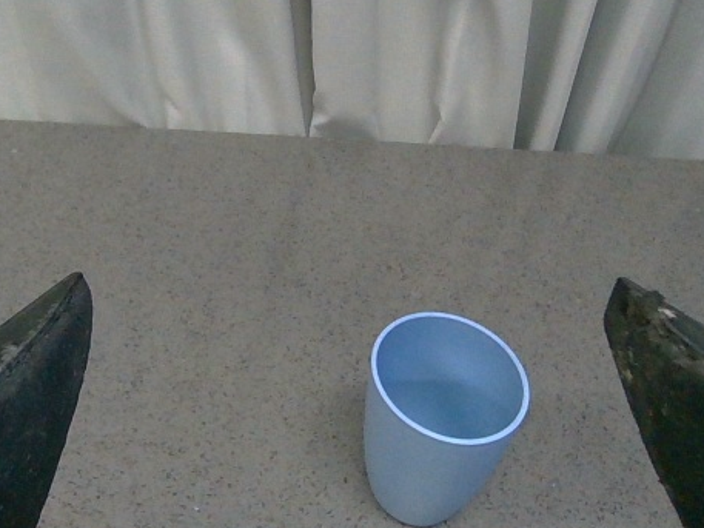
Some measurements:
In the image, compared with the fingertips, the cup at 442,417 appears lower.
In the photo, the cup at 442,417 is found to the right of the gripper.
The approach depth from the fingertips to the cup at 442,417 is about 0.17m.
